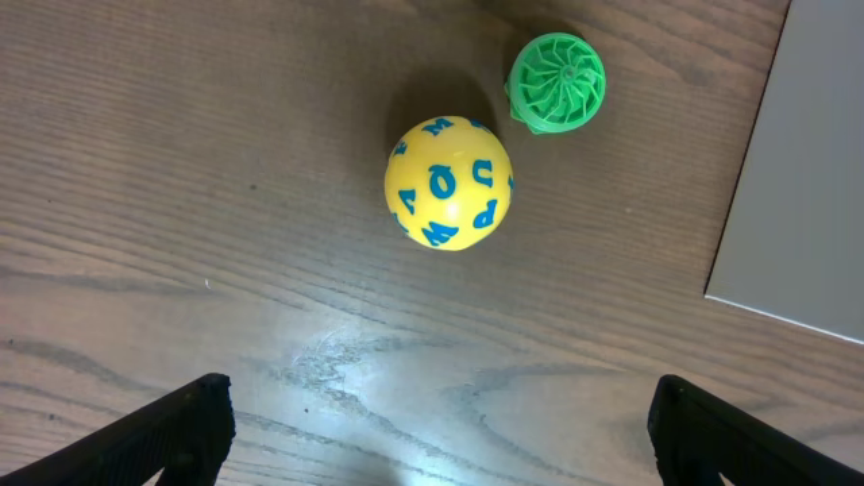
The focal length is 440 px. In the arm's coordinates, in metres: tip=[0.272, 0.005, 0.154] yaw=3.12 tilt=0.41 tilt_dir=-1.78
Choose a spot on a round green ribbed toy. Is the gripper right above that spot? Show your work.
Round green ribbed toy: at (556, 81)
Where the gripper would land: (411, 285)
Gap right in the picture ≈ 0.074 m
Gap up in the picture ≈ 0.111 m
Picture right, in the arm's axes = (cos(yaw), sin(yaw)) = (cos(3.12), sin(3.12)) = (-1.000, 0.022)
Picture up, in the arm's axes = (-sin(yaw), cos(yaw)) = (-0.022, -1.000)
Move = gap right · picture right + gap up · picture up = 0.074 · (-1.000, 0.022) + 0.111 · (-0.022, -1.000) = (-0.076, -0.109) m
Target = tip + move = (0.272, 0.005) + (-0.076, -0.109) = (0.196, -0.104) m
Distance to move = √((-0.076)² + (-0.109)²) = 0.133 m
Lined up (within 0.02 m)? 0.133 ≥ 0.02, so no
